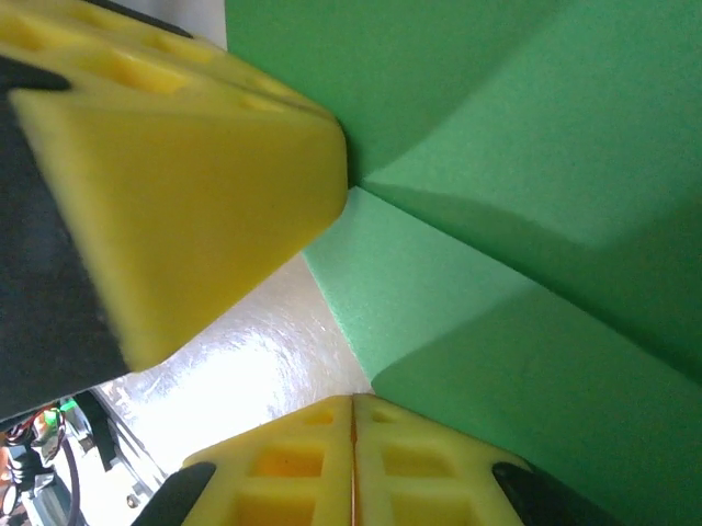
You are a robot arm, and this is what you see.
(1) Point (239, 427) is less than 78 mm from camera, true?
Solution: No.
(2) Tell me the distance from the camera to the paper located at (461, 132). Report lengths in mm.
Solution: 54
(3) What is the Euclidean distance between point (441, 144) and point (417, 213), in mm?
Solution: 11
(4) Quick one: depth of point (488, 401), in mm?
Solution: 65
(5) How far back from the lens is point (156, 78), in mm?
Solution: 54
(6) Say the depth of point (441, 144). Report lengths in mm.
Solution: 57
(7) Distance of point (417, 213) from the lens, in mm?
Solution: 63
